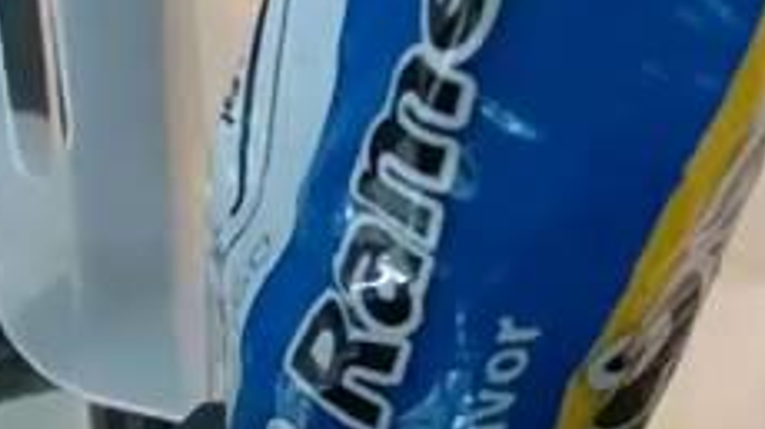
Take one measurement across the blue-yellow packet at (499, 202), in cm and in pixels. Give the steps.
Real size ≈ 3.5 cm
Opposite edges: (234, 93), (707, 288)
Apparent size = √((707 - 234)² + (288 - 93)²) = 512 px
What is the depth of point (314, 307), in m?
0.07
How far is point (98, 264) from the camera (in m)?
0.28
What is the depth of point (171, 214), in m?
0.29
